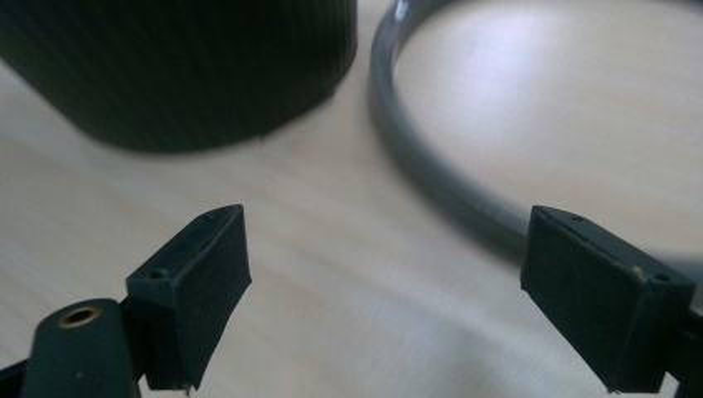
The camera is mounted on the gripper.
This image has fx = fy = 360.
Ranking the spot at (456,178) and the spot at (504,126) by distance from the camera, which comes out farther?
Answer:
the spot at (504,126)
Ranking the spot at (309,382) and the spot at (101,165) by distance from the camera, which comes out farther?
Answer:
the spot at (101,165)
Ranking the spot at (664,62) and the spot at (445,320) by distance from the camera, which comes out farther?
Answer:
the spot at (664,62)
